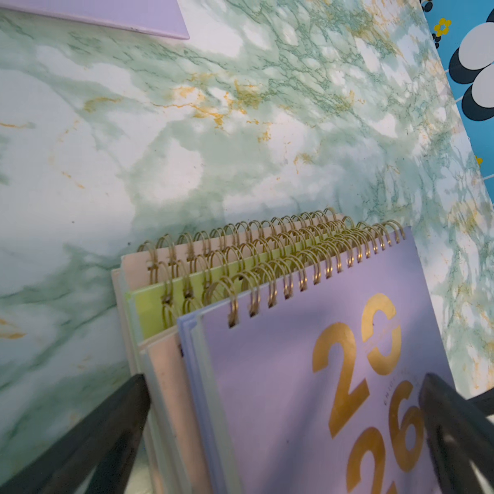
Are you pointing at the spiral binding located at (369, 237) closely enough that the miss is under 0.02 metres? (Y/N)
N

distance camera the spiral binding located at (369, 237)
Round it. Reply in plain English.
That's 0.16 metres.

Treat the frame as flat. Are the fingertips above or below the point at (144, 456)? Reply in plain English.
The fingertips appear above the point at (144, 456) in the frame.

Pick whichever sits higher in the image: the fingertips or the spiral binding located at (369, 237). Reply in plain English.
In the image, the spiral binding located at (369, 237) appears higher than the fingertips.

